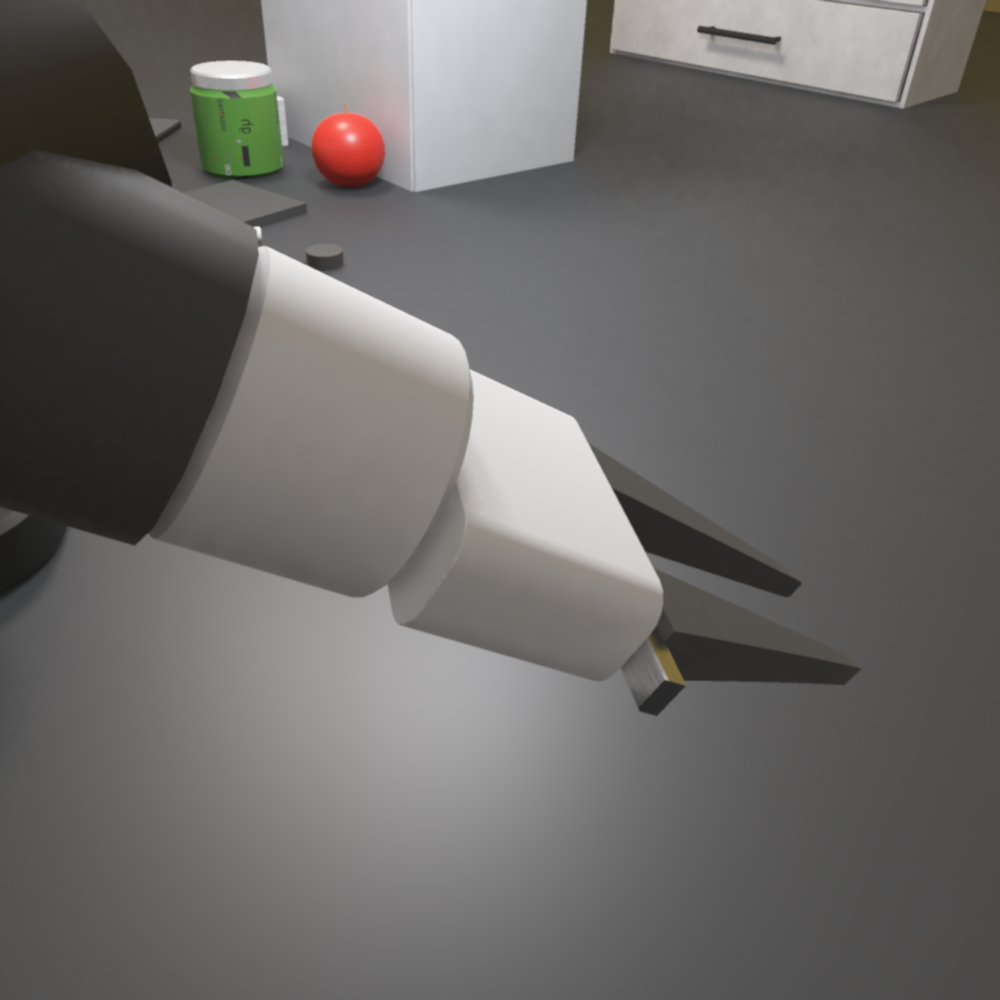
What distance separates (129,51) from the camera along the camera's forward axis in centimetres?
149.2

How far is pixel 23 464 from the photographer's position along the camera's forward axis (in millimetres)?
143

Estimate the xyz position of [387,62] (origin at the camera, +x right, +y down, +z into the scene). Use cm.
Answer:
(-11.1, -43.3, 87.2)

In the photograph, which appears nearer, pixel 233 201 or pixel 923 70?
pixel 233 201

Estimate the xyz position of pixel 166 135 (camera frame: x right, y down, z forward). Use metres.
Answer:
(-0.397, -0.434, 1.049)

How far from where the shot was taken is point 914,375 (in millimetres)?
617

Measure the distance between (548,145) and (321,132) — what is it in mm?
267

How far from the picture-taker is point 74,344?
0.444ft

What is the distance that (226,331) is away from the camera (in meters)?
0.15

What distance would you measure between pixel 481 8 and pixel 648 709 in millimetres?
862

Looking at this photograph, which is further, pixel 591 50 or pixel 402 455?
pixel 591 50

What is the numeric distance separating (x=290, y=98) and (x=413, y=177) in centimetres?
24.8

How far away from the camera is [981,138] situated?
1.21 meters

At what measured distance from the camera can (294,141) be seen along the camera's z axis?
106.1 cm

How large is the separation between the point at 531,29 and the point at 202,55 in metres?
0.83

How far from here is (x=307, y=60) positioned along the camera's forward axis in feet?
3.23

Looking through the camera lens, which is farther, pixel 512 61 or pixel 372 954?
pixel 512 61
